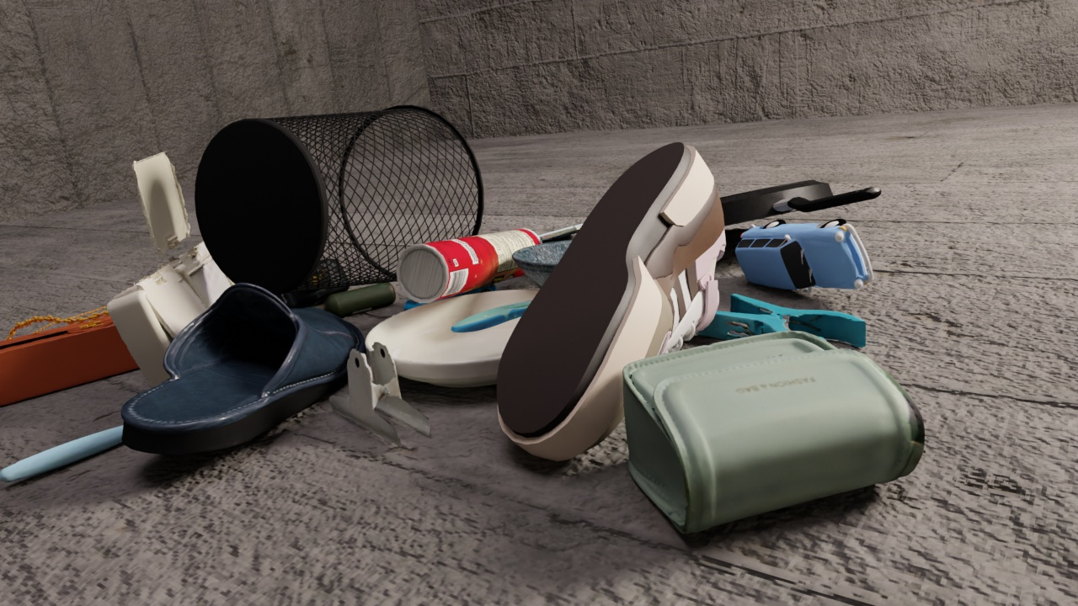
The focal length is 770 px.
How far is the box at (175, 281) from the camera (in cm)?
63.7
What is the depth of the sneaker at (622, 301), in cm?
54.1
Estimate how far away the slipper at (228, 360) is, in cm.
58.2
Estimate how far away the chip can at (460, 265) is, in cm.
74.1
